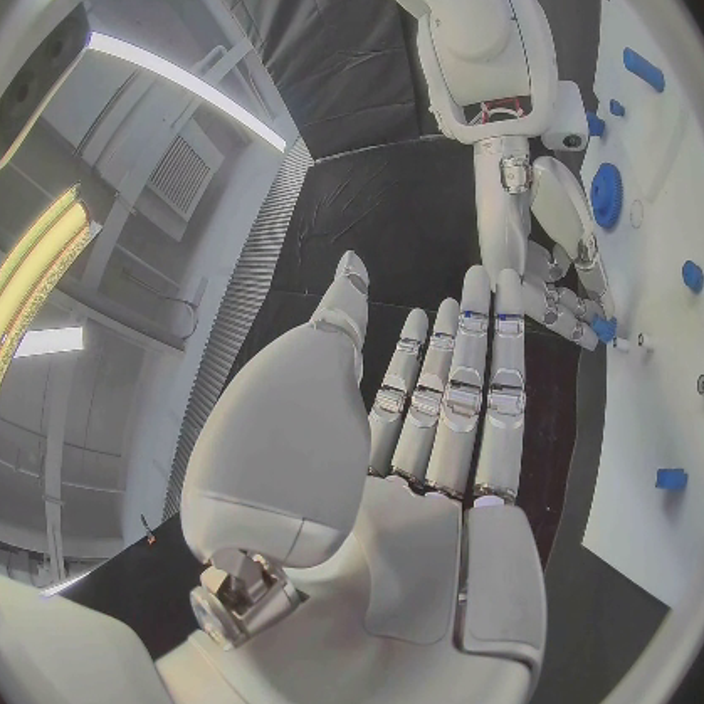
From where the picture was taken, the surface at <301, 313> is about 97.3cm away.
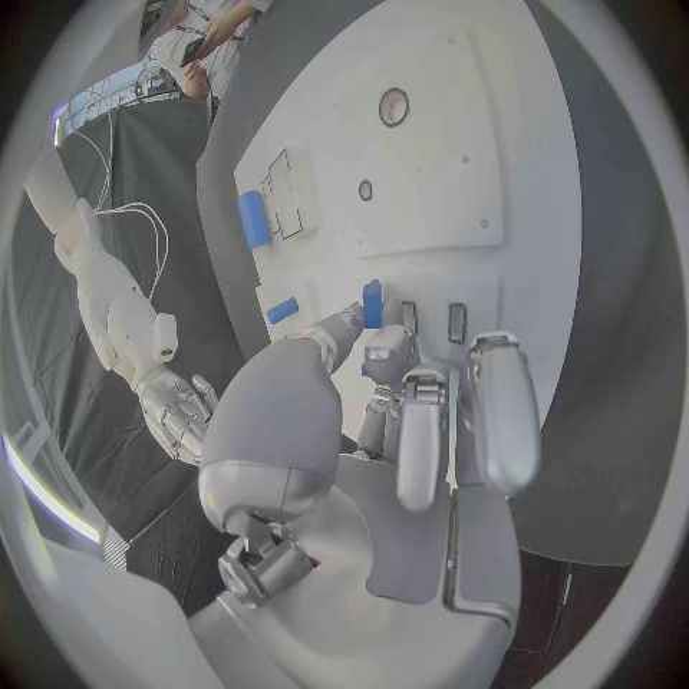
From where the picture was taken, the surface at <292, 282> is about 22.9cm away.
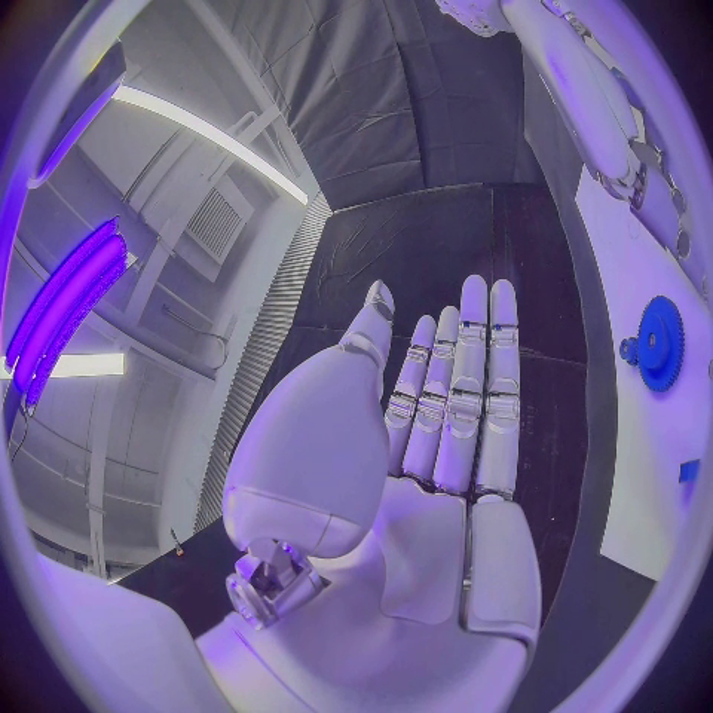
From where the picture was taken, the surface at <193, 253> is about 138.1cm away.
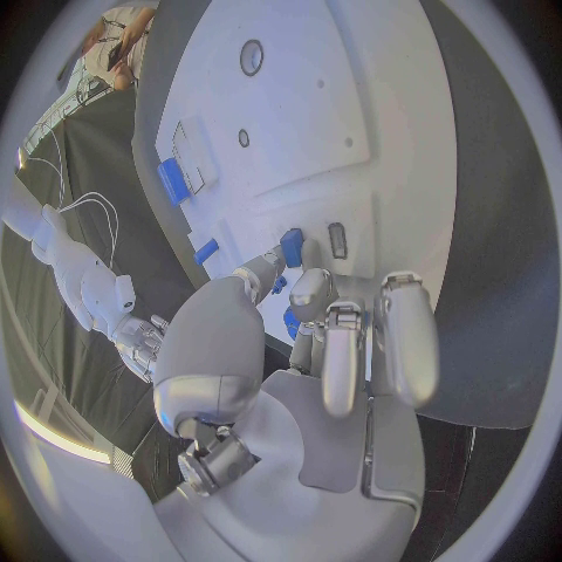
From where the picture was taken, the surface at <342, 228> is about 10.1cm away.
